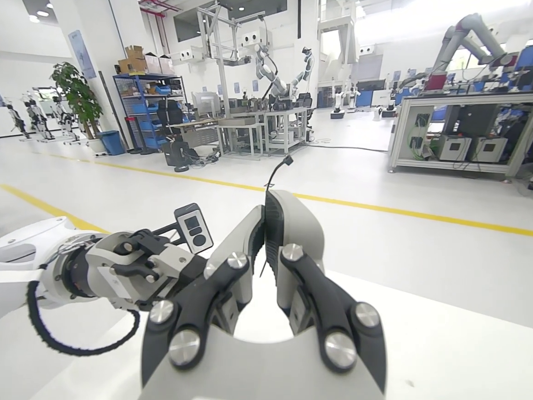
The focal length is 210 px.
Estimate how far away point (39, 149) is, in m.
5.129
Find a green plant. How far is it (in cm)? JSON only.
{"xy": [68, 78], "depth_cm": 401.8}
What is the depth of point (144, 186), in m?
3.055
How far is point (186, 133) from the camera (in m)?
3.919
